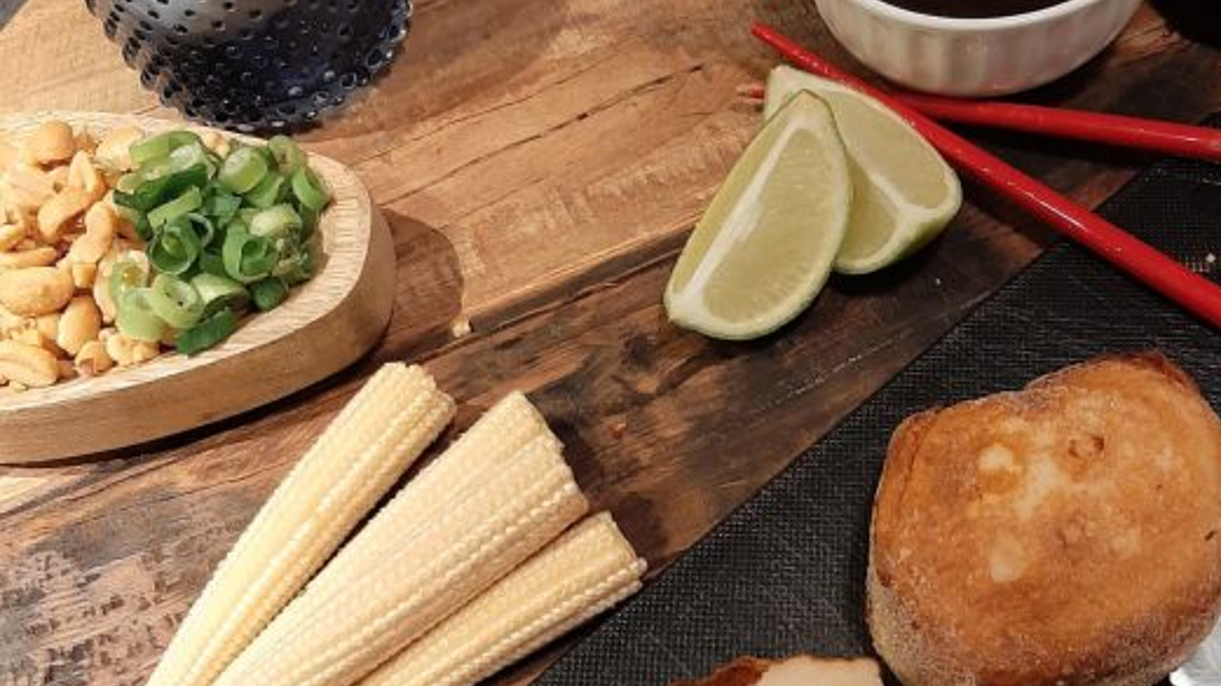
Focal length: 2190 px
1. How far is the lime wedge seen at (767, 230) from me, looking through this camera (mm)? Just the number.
435
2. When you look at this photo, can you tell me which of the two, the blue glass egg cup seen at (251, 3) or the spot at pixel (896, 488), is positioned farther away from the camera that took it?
blue glass egg cup seen at (251, 3)
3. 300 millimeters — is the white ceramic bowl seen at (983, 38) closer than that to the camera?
No
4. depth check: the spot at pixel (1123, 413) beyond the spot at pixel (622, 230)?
No
